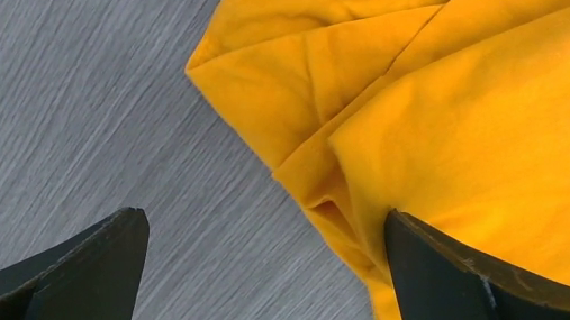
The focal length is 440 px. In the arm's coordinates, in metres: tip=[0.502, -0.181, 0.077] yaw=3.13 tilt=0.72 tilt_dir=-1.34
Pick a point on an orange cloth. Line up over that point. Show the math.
Orange cloth: pixel (421, 55)
Where the gripper would land: (281, 196)
Gap right in the picture ≈ 0.053 m
Gap up in the picture ≈ 0.057 m
Picture right, in the arm's axes = (cos(yaw), sin(yaw)) = (cos(3.13), sin(3.13)) = (-1.000, 0.012)
Picture up, in the arm's axes = (-sin(yaw), cos(yaw)) = (-0.012, -1.000)
Move = gap right × picture right + gap up × picture up = 0.053 × (-1.000, 0.012) + 0.057 × (-0.012, -1.000) = (-0.054, -0.056) m
New position = tip + move = (0.502, -0.181) + (-0.054, -0.056) = (0.448, -0.237) m
Length of the move = √((-0.054)² + (-0.056)²) = 0.078 m
Lined up already (within 0.02 m)? 0.078 ≥ 0.02, so no
